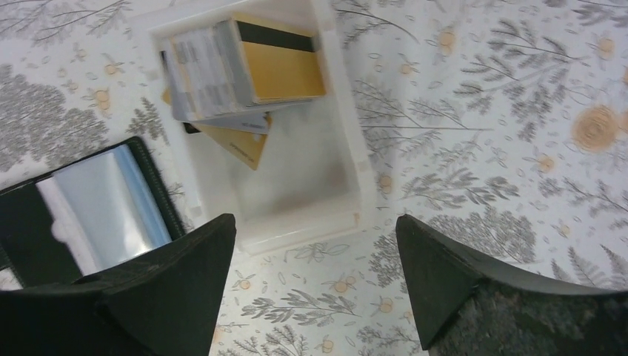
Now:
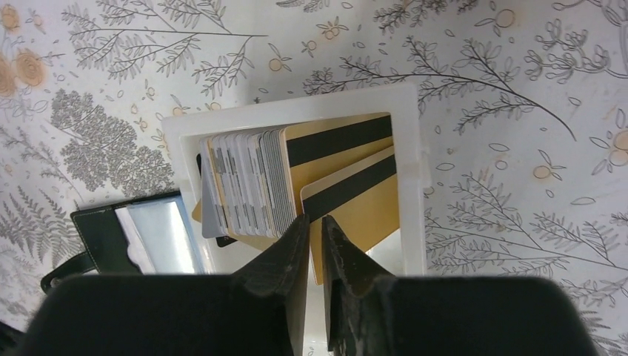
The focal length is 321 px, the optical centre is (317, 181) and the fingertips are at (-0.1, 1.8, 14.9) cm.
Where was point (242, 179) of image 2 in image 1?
[204, 64]
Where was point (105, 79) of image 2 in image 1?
[28, 47]
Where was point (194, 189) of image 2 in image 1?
[162, 77]
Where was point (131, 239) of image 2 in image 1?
[56, 214]
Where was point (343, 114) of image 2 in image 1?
out of view
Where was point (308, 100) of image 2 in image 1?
out of view
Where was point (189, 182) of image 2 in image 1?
[157, 71]
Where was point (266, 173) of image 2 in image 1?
[223, 54]
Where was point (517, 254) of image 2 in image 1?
[407, 135]
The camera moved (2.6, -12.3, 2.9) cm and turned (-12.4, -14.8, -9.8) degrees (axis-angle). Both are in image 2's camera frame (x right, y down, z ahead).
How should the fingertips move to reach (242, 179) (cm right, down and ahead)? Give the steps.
In image 1: (204, 64)
Lens distortion: small
With the camera's turn undone = (204, 64) rotated by (12.4, 14.8, 9.8) degrees = (312, -27)
Parallax in y = -27 - 179 = -206 px
Pixels from centre = -27 - 181 = -208 px
Depth = (focal length * move down - pixels from centre * move ahead) / parallax = (321 * (-12.3) - (-208) * 2.9) / (-206) = (-3948.3 - (-603.2)) / (-206) = -3345.1 / (-206) = 16.2 cm
Right of the camera = (x - centre x) * depth / focal length = (242 - 317) * 16.2 / 321 = -3.8 cm
Down from the camera = (y - centre y) * depth / focal length = (179 - 181) * 16.2 / 321 = -0.1 cm
From the fingertips = (right, down, depth) - fingertips = (-3.8, -0.1, 16.2) - (-0.1, 1.8, 14.9) = (-3.7, -1.9, 1.3) cm
Between the fingers? no
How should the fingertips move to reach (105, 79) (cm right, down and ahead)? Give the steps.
In image 1: (28, 47)
Lens distortion: small
With the camera's turn undone = (28, 47) rotated by (12.4, 14.8, 9.8) degrees = (156, -52)
Parallax in y = -52 - 79 = -131 px
Pixels from centre = -52 - 181 = -233 px
Depth = (focal length * move down - pixels from centre * move ahead) / parallax = (321 * (-12.3) - (-233) * 2.9) / (-131) = (-3948.3 - (-675.7)) / (-131) = -3272.6 / (-131) = 25.0 cm
Right of the camera ≈ -16.7 cm
Down from the camera ≈ -8.0 cm
From the fingertips = (right, down, depth) - fingertips = (-16.7, -8.0, 25.0) - (-0.1, 1.8, 14.9) = (-16.6, -9.8, 10.1) cm
Between the fingers? no
